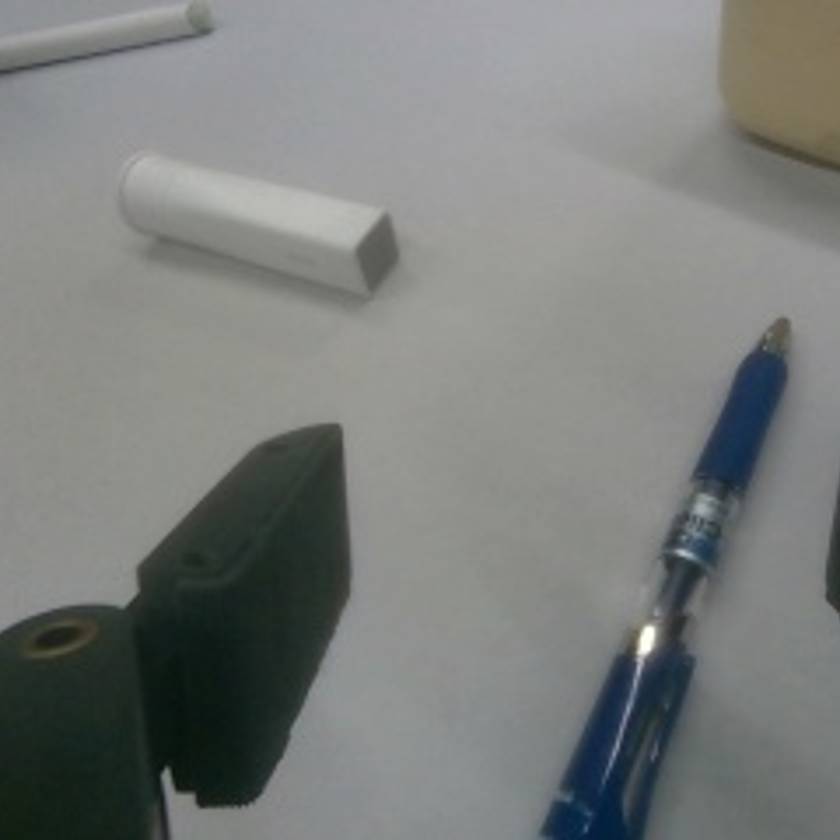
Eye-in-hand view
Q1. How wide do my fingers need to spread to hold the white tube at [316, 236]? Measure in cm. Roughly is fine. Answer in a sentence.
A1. The physical width of the white tube at [316, 236] comes out to 2cm.

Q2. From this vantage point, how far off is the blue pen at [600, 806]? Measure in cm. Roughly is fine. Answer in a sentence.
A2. Seen from the camera, the blue pen at [600, 806] lies at a depth of 13cm.

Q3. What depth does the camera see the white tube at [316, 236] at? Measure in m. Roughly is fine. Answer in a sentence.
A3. Along the camera's viewing axis, the white tube at [316, 236] is 0.21m out.

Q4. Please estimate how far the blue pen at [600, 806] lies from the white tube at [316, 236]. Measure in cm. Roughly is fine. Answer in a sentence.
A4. Taking depth into account, the blue pen at [600, 806] and the white tube at [316, 236] are 16cm apart.

